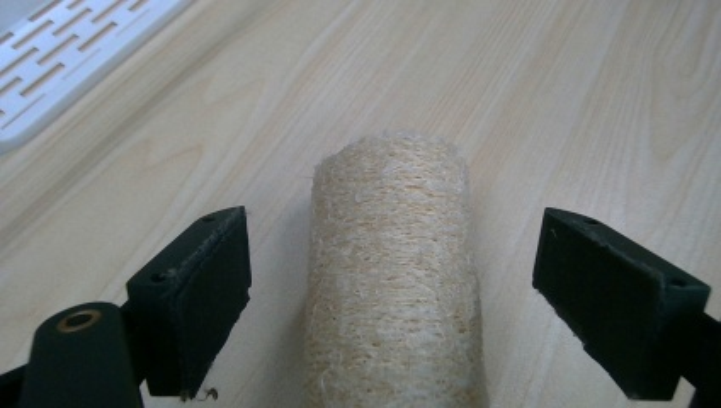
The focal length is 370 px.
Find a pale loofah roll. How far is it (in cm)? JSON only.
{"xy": [393, 320], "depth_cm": 8.3}
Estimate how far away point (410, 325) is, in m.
0.082
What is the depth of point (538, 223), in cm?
14.3
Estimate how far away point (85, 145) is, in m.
0.155
